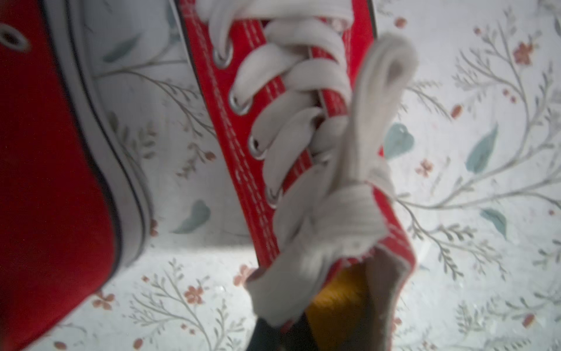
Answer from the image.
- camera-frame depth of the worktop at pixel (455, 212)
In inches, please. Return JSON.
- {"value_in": 5.1}
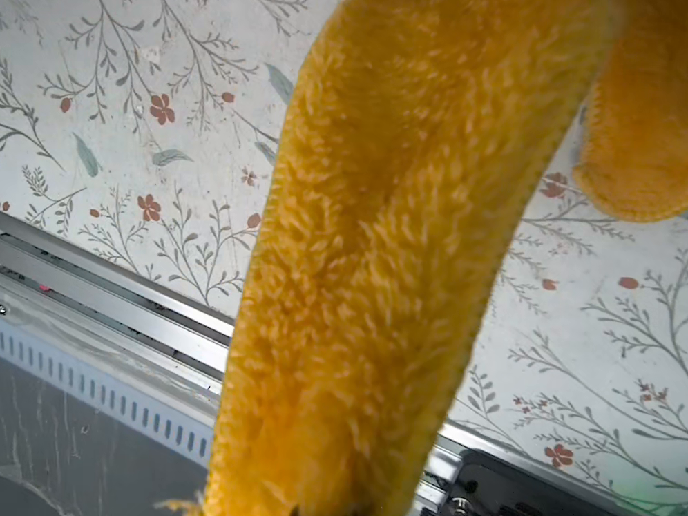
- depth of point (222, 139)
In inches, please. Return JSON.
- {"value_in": 11.3}
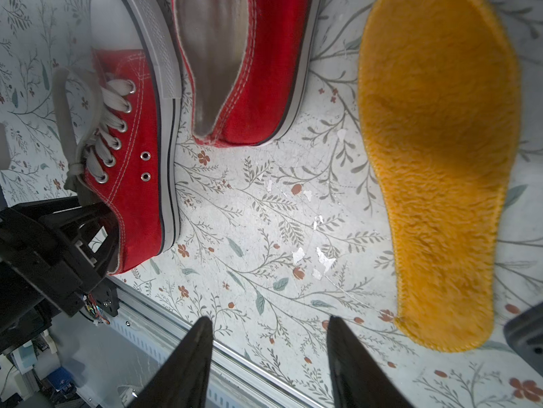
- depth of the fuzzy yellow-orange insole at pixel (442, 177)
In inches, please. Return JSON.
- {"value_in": 5.6}
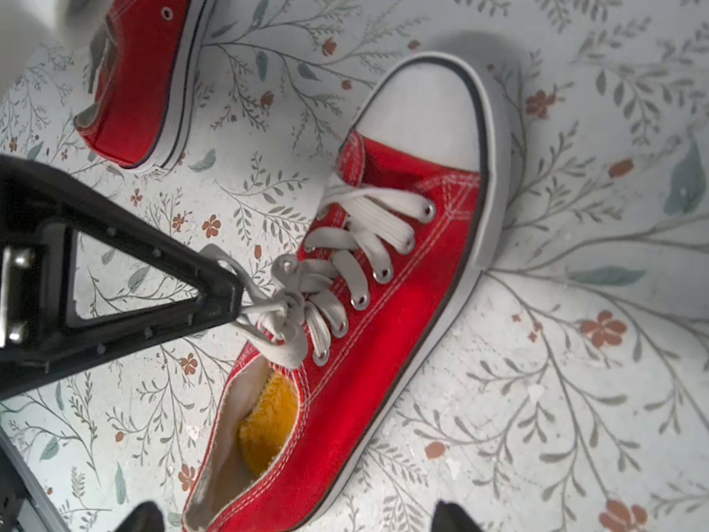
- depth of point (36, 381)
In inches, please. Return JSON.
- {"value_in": 4.6}
